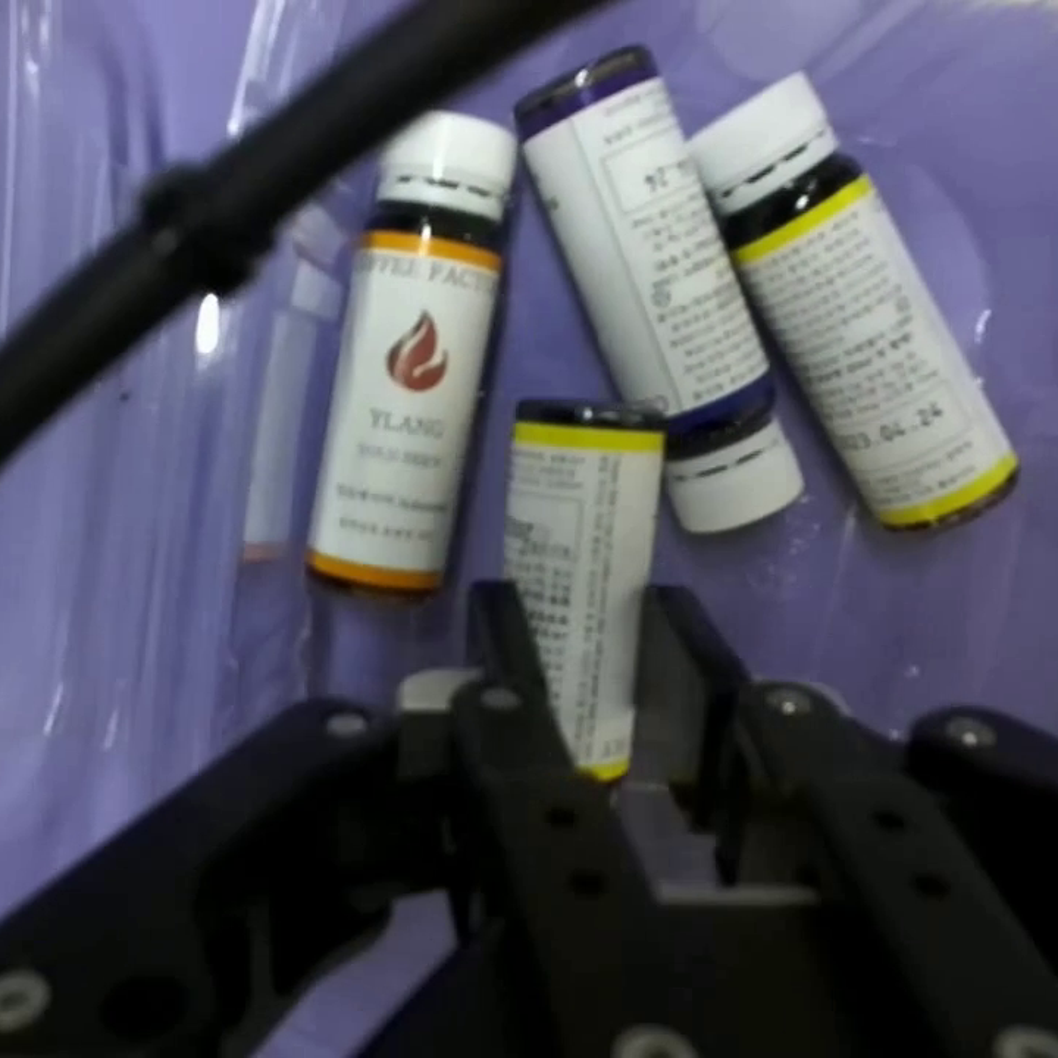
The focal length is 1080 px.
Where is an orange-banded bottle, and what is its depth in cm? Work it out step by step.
Location: (428, 259)
Edges: (373, 594), (454, 113)
Apparent span = √((454 − 373)² + (594 − 113)²) = 488 px
True span ≈ 7.7 cm
Distance from the camera = focal length × true span / apparent span = 1080 × 7.7 / 488 = 17.0 cm
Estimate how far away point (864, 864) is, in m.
0.092
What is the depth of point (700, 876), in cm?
21.2
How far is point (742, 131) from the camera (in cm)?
16.8
